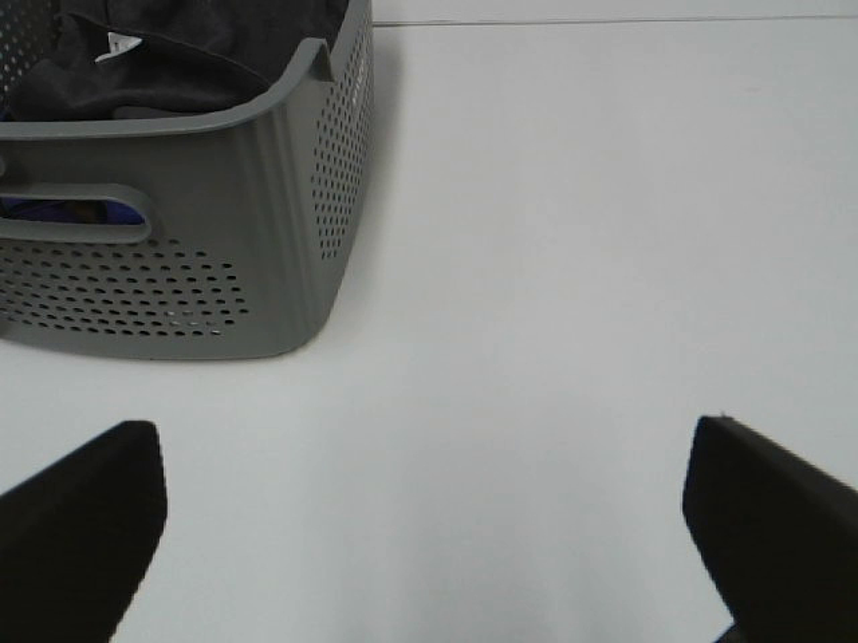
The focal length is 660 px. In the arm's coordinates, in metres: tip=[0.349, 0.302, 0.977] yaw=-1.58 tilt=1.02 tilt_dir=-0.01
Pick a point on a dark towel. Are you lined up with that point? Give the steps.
Dark towel: pixel (203, 55)
Going straight down, the gripper lands: below the picture
Gap right in the picture ≈ -0.144 m
Gap up in the picture ≈ 0.345 m
Picture right, in the arm's axes = (cos(yaw), sin(yaw)) = (cos(-1.58), sin(-1.58)) = (-0.009, -1.000)
Picture up, in the arm's axes = (-sin(yaw), cos(yaw)) = (1.000, -0.009)
Move = gap right × picture right + gap up × picture up = -0.144 × (-0.009, -1.000) + 0.345 × (1.000, -0.009) = (0.346, 0.141) m
New position = tip + move = (0.349, 0.302) + (0.346, 0.141) = (0.695, 0.443) m
Length of the move = √(0.346² + 0.141²) = 0.374 m
Lined up (within 0.02 m)? 0.374 ≥ 0.02, so no
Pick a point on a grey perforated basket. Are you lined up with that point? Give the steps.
Grey perforated basket: pixel (203, 228)
Going straight down, the gripper lands: below the picture
Gap right in the picture ≈ -0.107 m
Gap up in the picture ≈ 0.173 m
Picture right, in the arm's axes = (cos(yaw), sin(yaw)) = (cos(-1.58), sin(-1.58)) = (-0.009, -1.000)
Picture up, in the arm's axes = (-sin(yaw), cos(yaw)) = (1.000, -0.009)
Move = gap right × picture right + gap up × picture up = -0.107 × (-0.009, -1.000) + 0.173 × (1.000, -0.009) = (0.174, 0.105) m
New position = tip + move = (0.349, 0.302) + (0.174, 0.105) = (0.523, 0.407) m
Length of the move = √(0.174² + 0.105²) = 0.203 m
Lined up (within 0.02 m)? 0.203 ≥ 0.02, so no
